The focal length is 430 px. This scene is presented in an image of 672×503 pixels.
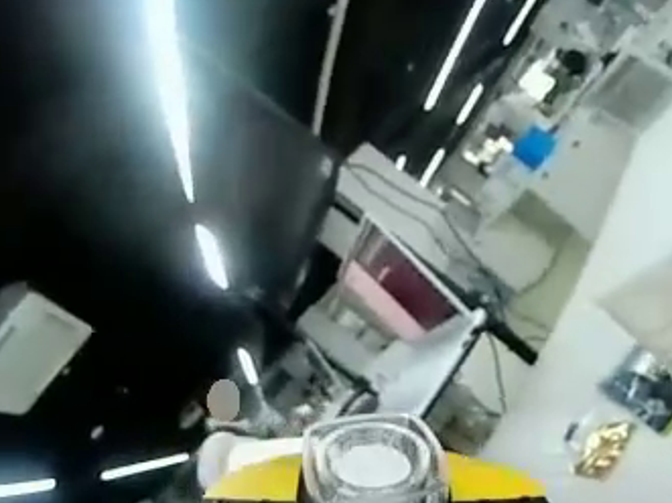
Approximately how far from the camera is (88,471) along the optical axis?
14.124 ft

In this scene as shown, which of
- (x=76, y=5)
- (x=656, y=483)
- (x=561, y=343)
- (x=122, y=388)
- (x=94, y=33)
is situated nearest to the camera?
(x=656, y=483)

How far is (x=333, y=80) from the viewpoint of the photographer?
379.9 cm

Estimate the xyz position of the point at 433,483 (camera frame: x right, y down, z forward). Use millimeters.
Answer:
(21, 51, 83)

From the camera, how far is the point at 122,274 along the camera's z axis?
314.1 cm

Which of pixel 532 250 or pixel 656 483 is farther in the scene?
pixel 532 250

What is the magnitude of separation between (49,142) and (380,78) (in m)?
3.306

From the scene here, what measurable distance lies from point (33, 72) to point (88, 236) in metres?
1.297

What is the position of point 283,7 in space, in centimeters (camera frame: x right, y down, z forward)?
(-40.4, -171.8, 266.8)

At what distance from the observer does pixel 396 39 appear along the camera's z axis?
12.715 ft

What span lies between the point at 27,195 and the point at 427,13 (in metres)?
3.835

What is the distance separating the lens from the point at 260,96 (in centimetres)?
56.8

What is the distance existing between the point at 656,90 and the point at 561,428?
180.9cm

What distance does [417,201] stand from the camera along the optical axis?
4669 mm

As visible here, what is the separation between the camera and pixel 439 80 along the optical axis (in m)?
4.948

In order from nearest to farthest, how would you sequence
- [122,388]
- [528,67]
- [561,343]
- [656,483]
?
[656,483] < [561,343] < [122,388] < [528,67]

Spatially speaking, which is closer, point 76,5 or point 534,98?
point 76,5

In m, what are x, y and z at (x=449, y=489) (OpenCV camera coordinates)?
(0.024, 0.053, 0.083)

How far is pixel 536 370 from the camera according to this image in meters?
0.619

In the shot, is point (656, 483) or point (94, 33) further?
point (94, 33)

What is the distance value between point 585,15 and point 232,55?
3872 millimetres

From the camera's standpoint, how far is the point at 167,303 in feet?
12.343

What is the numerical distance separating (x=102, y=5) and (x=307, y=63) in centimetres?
194.3
